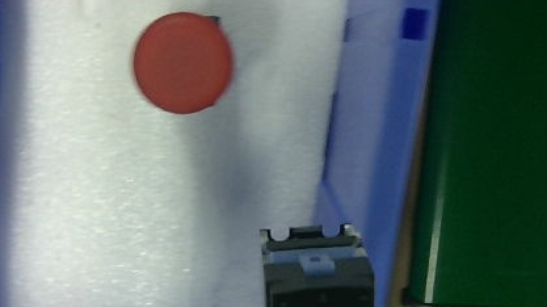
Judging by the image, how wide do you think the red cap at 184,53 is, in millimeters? about 41 mm
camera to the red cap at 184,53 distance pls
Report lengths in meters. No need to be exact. about 0.26 m
